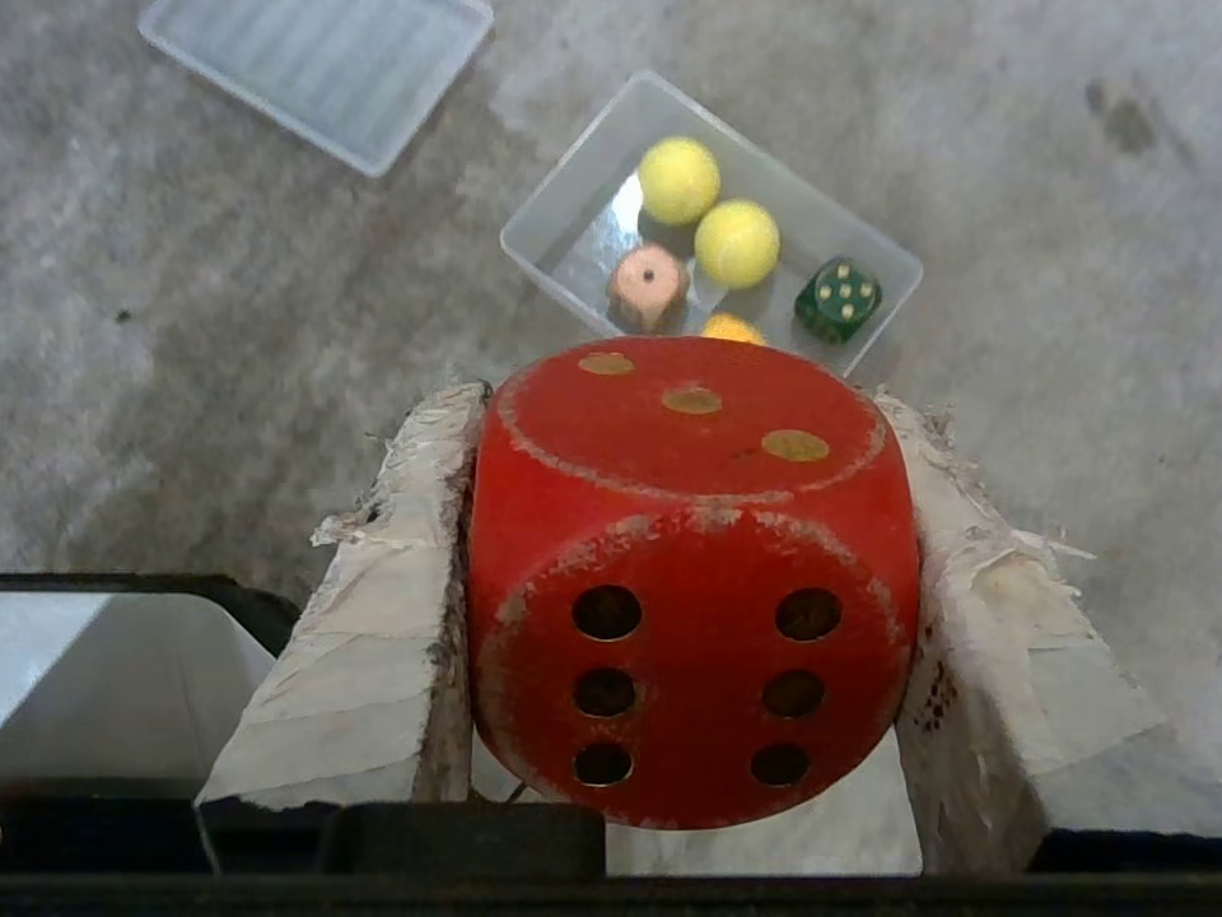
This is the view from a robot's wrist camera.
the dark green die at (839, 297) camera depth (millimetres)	609
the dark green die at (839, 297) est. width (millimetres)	51
